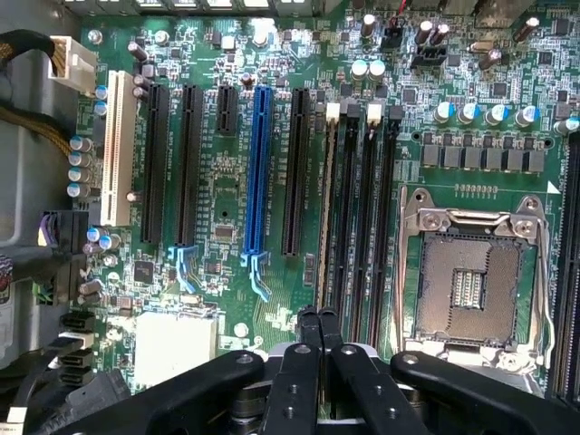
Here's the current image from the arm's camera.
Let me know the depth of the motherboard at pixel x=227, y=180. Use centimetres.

20.4 centimetres

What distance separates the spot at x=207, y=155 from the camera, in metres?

0.205 metres

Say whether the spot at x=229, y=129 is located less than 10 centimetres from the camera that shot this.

No

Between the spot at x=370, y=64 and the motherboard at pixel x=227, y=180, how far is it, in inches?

4.0 inches

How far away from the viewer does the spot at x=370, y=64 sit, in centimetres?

19.3 centimetres

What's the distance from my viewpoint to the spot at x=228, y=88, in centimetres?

19.2 centimetres

